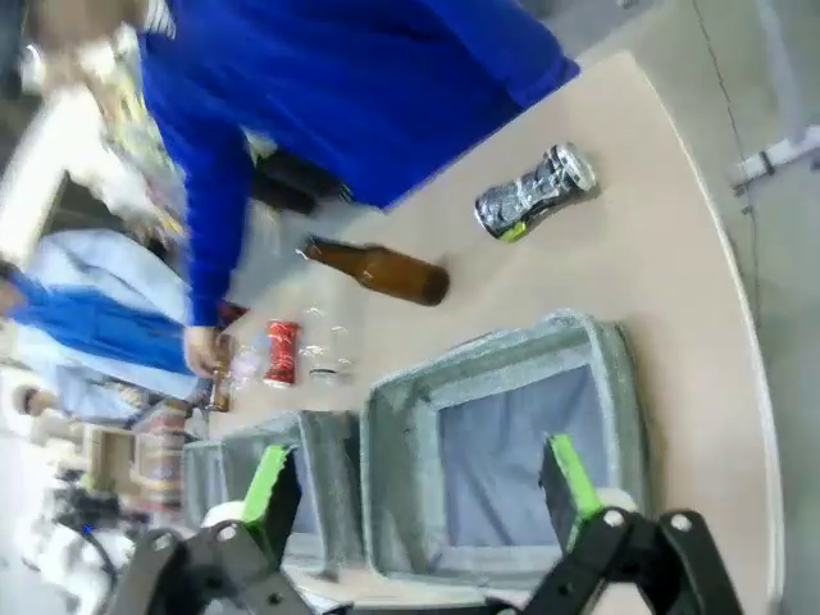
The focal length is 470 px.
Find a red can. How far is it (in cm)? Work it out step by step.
Position in the image: (283, 332)
Edge pixels: (279, 386), (284, 322)
Span in pixels = sqrt((284 - 279)^2 + (386 - 322)^2) = 64 px
Actual span ≈ 12.1 cm
Distance from the camera = focal length * actual span / span in pixels = 470 * 12.1 / 64 = 88.9 cm
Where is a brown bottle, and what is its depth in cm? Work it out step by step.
Position in the image: (388, 272)
Edge pixels: (368, 287), (382, 247)
Span in pixels = sqrt((382 - 368)^2 + (287 - 247)^2) = 42 px
Actual span ≈ 4.8 cm
Distance from the camera = focal length * actual span / span in pixels = 470 * 4.8 / 42 = 53.7 cm
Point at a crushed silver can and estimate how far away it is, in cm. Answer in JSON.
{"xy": [510, 208], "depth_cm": 47.4}
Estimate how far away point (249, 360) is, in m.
1.020
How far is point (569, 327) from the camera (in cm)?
36.1
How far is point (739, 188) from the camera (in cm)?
103.7
